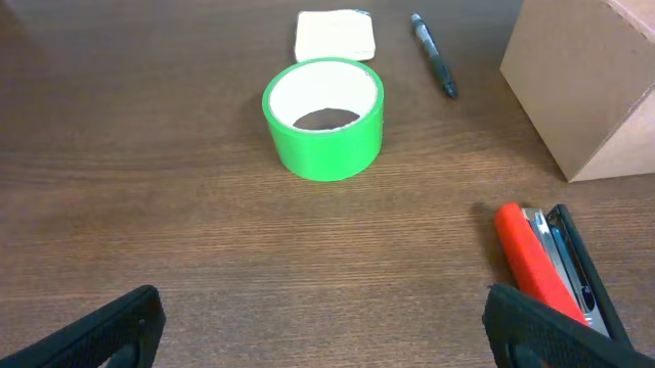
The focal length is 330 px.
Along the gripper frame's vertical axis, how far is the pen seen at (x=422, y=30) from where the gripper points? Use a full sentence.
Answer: In the end effector's frame, the vertical correction needed to align with the pen seen at (x=422, y=30) is 6.6 cm up.
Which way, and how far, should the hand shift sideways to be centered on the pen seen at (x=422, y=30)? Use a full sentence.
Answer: Measured left/right from the fingertips, the pen seen at (x=422, y=30) sits 9.8 cm right.
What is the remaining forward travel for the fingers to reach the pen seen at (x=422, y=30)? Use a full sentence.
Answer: In the gripper's forward direction, the gap from the tips to the pen seen at (x=422, y=30) measures 31.3 cm.
